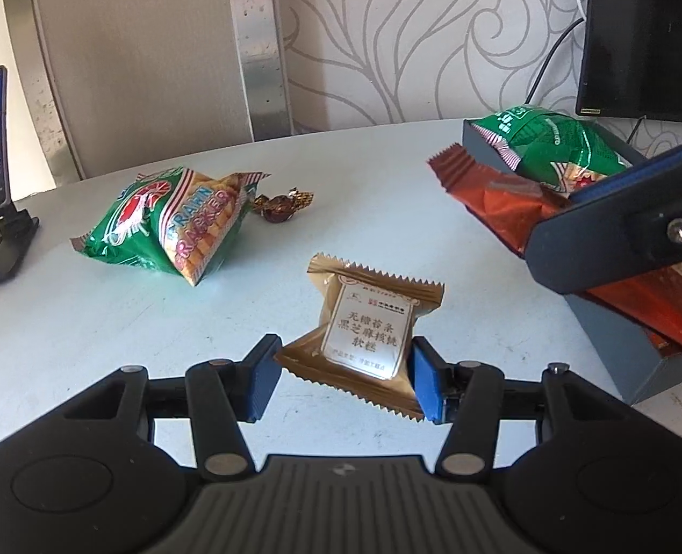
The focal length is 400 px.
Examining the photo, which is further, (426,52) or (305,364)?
(426,52)

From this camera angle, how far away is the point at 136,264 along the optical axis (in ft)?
0.88

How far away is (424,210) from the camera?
31.7 centimetres

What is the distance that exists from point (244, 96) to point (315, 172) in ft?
0.66

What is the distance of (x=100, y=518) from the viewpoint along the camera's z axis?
4.4 centimetres

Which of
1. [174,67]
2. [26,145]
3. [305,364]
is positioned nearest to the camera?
[305,364]

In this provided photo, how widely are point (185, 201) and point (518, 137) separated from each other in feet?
0.86

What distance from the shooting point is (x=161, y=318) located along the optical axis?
0.806 feet

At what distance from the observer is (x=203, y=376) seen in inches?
3.71

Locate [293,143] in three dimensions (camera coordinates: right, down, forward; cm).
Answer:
(-5.5, -15.2, 44.1)

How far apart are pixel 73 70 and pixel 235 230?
1.352 ft

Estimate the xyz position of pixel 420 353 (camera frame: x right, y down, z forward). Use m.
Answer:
(0.025, 0.025, 0.126)

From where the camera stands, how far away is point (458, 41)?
50.5 centimetres

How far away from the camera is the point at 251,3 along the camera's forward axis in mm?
393

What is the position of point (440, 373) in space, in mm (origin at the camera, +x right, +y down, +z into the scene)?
(28, 27, 109)

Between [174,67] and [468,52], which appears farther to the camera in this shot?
[468,52]

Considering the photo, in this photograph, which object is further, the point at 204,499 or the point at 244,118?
the point at 244,118

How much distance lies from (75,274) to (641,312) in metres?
0.37

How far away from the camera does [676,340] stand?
7.5 cm

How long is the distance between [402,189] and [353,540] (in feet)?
1.06

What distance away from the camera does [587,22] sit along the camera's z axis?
0.41 m

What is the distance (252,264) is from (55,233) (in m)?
0.25

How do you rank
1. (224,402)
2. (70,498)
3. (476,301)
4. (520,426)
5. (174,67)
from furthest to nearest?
(174,67) > (476,301) > (520,426) > (224,402) > (70,498)
